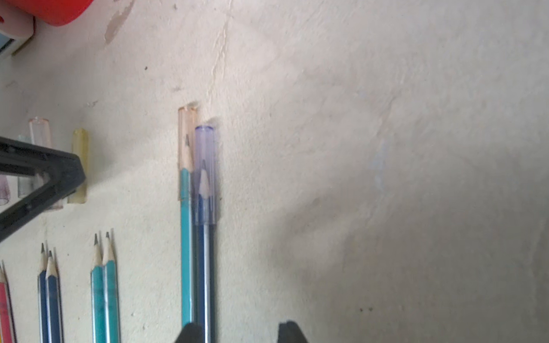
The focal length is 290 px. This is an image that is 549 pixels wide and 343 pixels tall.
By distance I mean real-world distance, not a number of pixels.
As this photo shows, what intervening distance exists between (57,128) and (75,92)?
3.0 cm

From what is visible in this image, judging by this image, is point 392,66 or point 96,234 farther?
point 96,234

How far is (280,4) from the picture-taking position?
15.3 cm

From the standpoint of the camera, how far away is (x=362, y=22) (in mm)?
137

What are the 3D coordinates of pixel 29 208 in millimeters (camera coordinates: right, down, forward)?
(-121, 17, 129)

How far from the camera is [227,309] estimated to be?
13.8 centimetres

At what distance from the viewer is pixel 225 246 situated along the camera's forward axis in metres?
0.14

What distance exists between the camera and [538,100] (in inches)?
4.45

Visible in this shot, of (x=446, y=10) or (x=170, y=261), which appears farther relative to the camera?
(x=170, y=261)

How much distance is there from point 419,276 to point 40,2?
11.20 inches

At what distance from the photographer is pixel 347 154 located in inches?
5.15

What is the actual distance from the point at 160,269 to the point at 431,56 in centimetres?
15.9

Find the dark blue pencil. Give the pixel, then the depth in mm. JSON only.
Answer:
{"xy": [205, 280], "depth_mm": 140}

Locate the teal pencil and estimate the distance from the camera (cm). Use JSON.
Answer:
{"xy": [186, 259], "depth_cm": 14.2}

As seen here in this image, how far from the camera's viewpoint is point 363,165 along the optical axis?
5.04 inches

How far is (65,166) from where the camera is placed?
0.497ft

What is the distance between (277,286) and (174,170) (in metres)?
0.08

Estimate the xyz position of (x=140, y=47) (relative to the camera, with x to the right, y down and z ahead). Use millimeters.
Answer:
(-89, -76, 184)

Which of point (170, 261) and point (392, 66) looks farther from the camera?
point (170, 261)
